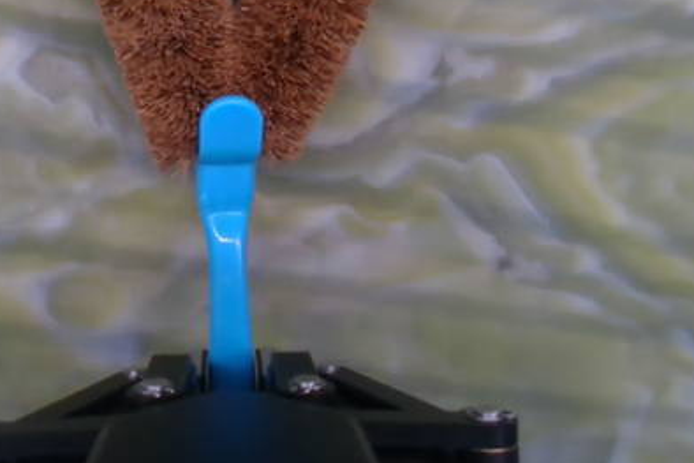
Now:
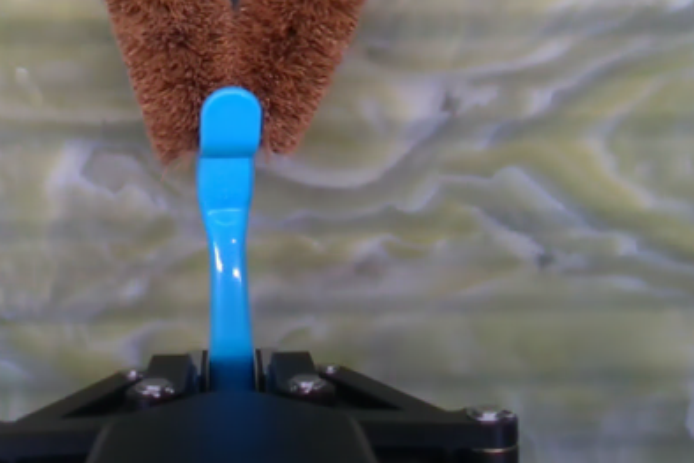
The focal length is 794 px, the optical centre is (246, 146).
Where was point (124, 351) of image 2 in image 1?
[29, 291]
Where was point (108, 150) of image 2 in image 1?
[55, 51]
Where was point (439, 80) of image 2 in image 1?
[437, 41]
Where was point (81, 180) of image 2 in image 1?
[18, 80]
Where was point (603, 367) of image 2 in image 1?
[538, 391]
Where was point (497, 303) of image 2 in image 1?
[445, 303]
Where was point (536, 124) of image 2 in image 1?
[526, 111]
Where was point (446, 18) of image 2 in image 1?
out of view
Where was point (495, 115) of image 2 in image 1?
[487, 93]
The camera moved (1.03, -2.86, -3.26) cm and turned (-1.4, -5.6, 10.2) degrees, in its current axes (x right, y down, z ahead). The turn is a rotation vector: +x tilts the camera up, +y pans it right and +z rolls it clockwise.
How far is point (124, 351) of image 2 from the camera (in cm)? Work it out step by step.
Same point in image 1: (29, 291)
Lens distortion: small
Without the rotation = (29, 291) rotated by (1.4, 5.6, -10.2) degrees = (137, 297)
Parallax in y = 297 − 351 = -54 px
Pixels from centre = 297 − 146 = 151 px
Depth = (focal length × move down − pixels from centre × move ahead) ÷ parallax = (794 × (-2.86) − 151 × (-3.26)) ÷ (-54) = (-2270.84 − (-492.26)) ÷ (-54) = -1778.58 ÷ (-54) = 32.9 cm
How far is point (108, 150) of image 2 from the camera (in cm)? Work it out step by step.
Same point in image 1: (55, 51)
Lens distortion: small
Without the rotation = (55, 51) rotated by (1.4, 5.6, -10.2) degrees = (120, 61)
Parallax in y = 61 − 150 = -89 px
Pixels from centre = 61 − 146 = -85 px
Depth = (focal length × move down − pixels from centre × move ahead) ÷ parallax = (794 × (-2.86) − (-85) × (-3.26)) ÷ (-89) = (-2270.84 − 277.1) ÷ (-89) = -2547.94 ÷ (-89) = 28.6 cm
